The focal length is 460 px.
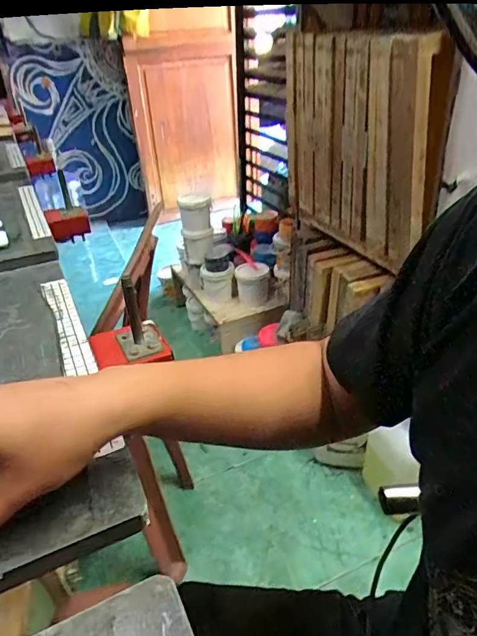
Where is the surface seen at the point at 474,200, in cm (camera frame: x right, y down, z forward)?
(15.5, -7.7, 29.9)

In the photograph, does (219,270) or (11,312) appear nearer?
(11,312)

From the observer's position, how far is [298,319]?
1.401 meters

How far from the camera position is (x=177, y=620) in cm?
25.3

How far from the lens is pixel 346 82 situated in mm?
1020

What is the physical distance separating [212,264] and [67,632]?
1.461m

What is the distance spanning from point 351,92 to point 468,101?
0.285m

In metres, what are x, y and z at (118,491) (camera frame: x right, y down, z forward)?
(-0.085, 0.123, 0.323)

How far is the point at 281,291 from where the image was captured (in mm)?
1682

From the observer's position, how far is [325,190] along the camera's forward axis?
48.38 inches

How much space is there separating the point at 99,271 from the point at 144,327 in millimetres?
2097

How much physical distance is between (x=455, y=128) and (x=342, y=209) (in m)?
0.370

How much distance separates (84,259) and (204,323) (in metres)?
1.014

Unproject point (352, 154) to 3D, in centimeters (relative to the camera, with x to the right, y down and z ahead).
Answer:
(27.4, -39.2, 109.1)

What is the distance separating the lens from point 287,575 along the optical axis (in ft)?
3.533

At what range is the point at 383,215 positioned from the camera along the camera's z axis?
1.064m

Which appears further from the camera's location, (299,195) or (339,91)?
(299,195)

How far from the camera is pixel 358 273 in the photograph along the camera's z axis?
1.217 metres

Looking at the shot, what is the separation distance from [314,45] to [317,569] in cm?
127.5

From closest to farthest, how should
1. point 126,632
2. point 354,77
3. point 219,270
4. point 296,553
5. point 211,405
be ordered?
point 126,632 → point 211,405 → point 354,77 → point 296,553 → point 219,270

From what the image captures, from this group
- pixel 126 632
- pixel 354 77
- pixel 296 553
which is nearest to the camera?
pixel 126 632

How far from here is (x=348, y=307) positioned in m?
1.144

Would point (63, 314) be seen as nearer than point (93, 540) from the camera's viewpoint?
No
